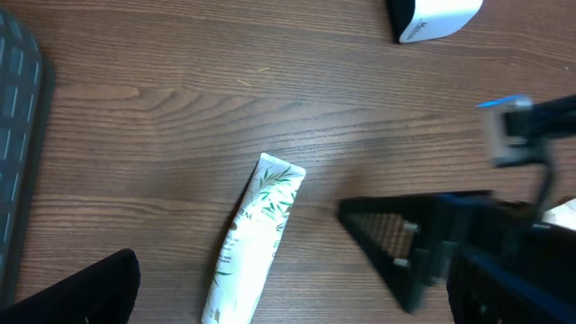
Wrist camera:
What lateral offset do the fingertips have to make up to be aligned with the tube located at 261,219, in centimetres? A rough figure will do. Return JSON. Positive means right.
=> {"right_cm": -3}
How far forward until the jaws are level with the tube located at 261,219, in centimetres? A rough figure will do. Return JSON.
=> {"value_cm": 17}
